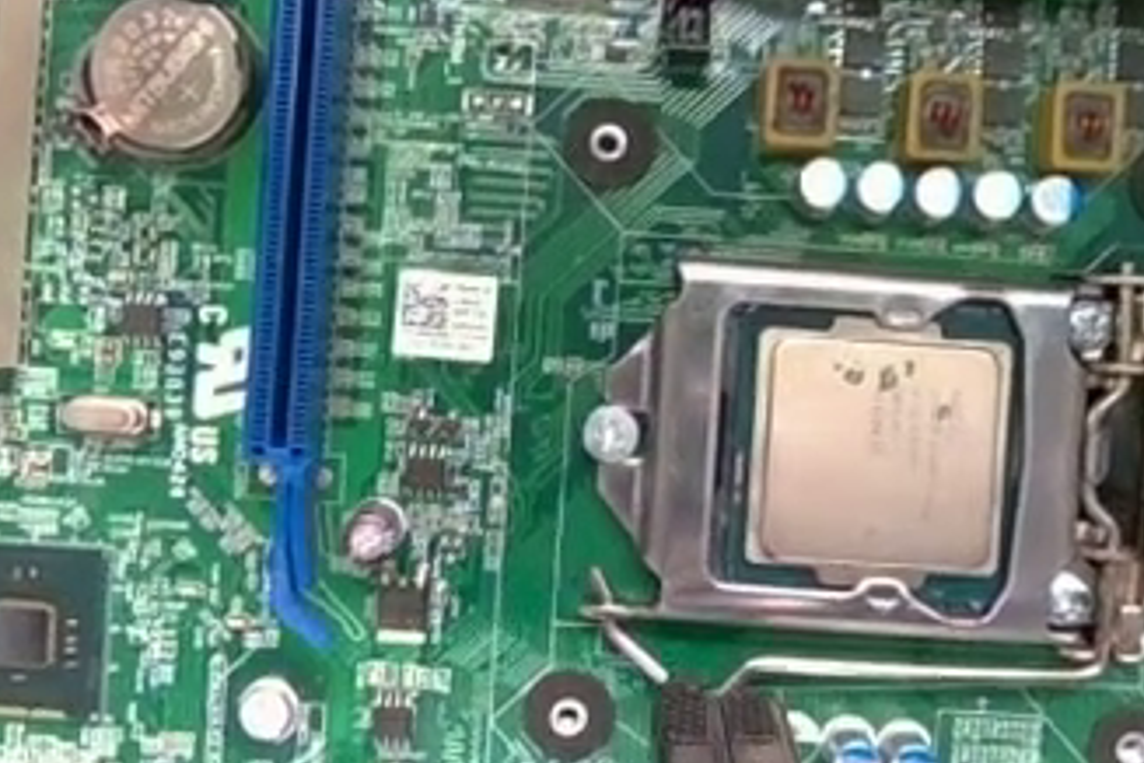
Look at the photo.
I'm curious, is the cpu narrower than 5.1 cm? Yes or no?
Yes.
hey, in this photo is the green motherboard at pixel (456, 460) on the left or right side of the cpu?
left
